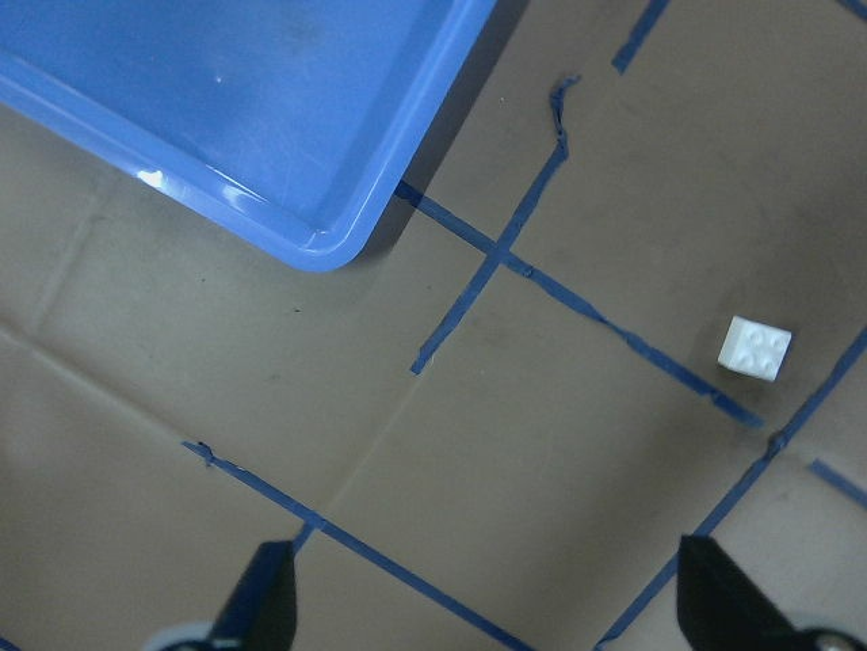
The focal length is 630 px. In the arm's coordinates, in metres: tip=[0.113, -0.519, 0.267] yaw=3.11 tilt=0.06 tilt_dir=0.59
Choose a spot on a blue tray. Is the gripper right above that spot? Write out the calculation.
Blue tray: at (278, 115)
Spot straight below the gripper: (474, 350)
Error right in the picture ≈ -0.126 m
Error up in the picture ≈ 0.157 m
Picture right, in the arm's axes = (cos(yaw), sin(yaw)) = (cos(3.11), sin(3.11)) = (-1.000, 0.032)
Picture up, in the arm's axes = (-sin(yaw), cos(yaw)) = (-0.032, -1.000)
Move = error right · picture right + error up · picture up = -0.126 · (-1.000, 0.032) + 0.157 · (-0.032, -1.000) = (0.121, -0.161) m
New position = tip + move = (0.113, -0.519) + (0.121, -0.161) = (0.234, -0.680) m
Length of the move = √(0.121² + (-0.161)²) = 0.201 m
Lined up (within 0.02 m)? 0.201 ≥ 0.02, so no
